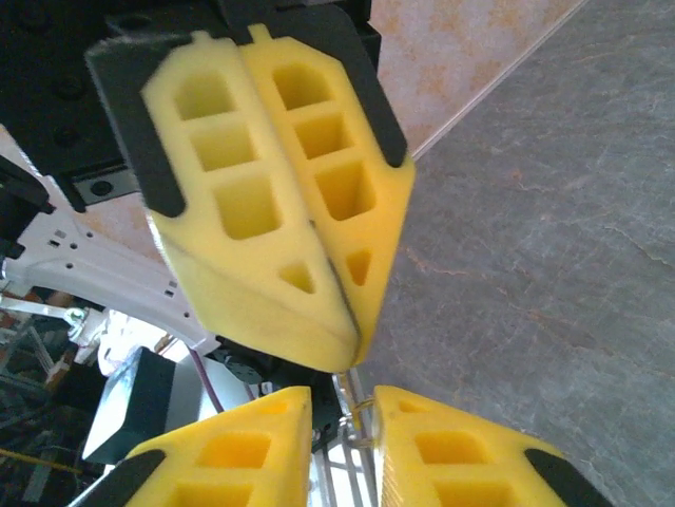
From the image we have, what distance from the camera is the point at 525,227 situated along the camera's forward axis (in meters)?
0.419

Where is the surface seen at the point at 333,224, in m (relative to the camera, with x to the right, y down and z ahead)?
(-0.001, -0.005, 0.074)

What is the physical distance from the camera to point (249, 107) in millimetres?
76

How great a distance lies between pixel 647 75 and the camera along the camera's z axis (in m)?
0.415

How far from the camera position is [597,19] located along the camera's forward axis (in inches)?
20.21

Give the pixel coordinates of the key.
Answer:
(362, 409)

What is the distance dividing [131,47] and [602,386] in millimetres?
344

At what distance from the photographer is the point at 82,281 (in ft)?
1.176

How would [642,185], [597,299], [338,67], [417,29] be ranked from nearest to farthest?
[338,67] → [597,299] → [642,185] → [417,29]

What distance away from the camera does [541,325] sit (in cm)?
35.1

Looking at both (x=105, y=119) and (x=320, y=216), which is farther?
(x=105, y=119)

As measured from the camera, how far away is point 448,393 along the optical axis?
0.378m

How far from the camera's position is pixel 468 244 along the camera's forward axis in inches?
18.10

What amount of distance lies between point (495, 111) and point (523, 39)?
0.628 feet

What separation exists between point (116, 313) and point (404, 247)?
0.903 meters

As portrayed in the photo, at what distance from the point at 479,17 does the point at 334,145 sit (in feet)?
2.172

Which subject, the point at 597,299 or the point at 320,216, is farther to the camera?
the point at 597,299

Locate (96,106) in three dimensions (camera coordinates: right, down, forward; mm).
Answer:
(-59, -35, 99)
